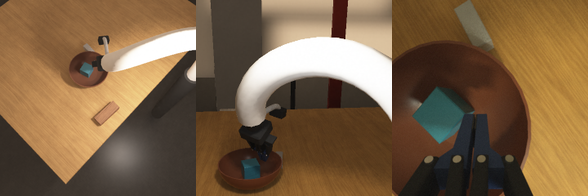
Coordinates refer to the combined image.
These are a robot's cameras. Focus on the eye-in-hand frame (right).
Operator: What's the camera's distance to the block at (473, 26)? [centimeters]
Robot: 17.9 centimeters from the camera.
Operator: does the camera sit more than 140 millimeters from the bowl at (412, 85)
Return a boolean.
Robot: true
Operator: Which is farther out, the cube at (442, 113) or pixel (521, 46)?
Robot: My answer is pixel (521, 46).
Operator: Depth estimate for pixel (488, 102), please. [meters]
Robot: Around 0.199 meters.
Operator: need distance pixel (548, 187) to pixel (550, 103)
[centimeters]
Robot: Around 11.2 centimeters.
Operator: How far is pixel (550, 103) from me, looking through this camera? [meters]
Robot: Roughly 0.194 meters.
